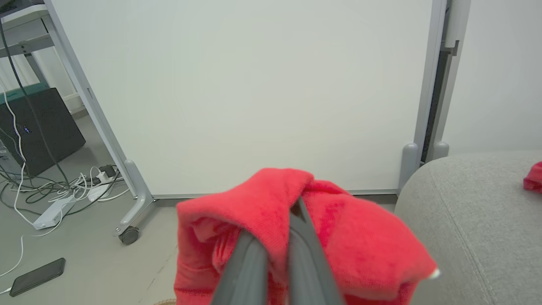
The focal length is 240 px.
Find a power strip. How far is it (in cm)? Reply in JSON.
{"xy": [47, 220], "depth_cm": 99.2}
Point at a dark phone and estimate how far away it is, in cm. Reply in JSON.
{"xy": [32, 279], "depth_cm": 74.1}
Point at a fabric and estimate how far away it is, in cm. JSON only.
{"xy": [504, 234], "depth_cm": 25.1}
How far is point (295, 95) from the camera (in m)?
0.638
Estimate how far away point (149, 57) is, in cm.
64.0
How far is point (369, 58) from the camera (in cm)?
56.2
